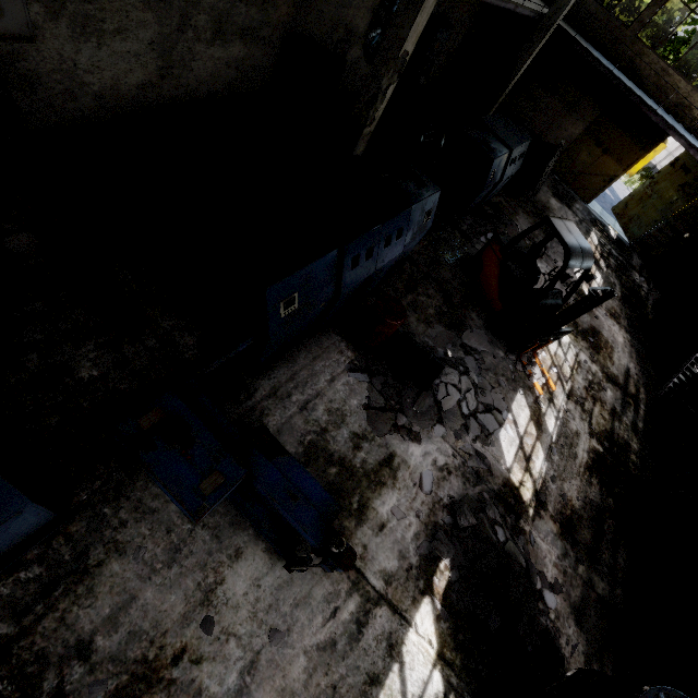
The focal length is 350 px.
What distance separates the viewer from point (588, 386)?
944cm

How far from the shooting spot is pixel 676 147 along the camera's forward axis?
28.8 metres

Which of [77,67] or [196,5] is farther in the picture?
[196,5]

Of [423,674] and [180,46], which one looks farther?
[180,46]

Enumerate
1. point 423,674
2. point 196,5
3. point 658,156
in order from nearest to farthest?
1. point 423,674
2. point 196,5
3. point 658,156

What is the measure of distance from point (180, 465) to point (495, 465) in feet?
19.1

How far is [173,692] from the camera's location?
351 cm

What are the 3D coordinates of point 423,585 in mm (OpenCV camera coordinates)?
(1082, 3420, 5055)

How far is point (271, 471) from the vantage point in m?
3.36

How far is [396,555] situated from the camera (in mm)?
5094

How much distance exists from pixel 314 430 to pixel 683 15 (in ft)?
138

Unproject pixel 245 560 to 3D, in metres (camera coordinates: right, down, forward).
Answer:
(-1.27, 2.59, 4.29)

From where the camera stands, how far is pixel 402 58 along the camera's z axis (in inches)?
274

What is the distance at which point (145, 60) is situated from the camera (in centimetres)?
640

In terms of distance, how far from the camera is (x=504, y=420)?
24.3ft

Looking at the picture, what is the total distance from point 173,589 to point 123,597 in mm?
476

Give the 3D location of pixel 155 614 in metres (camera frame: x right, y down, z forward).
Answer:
(-2.06, 2.83, 3.72)

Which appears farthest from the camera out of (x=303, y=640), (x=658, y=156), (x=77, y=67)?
(x=658, y=156)

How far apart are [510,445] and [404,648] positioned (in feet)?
13.6

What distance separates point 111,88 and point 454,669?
35.5 feet

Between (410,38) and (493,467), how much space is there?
27.2 ft

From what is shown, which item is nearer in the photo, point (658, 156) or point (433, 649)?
point (433, 649)

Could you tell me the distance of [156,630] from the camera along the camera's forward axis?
12.0 feet
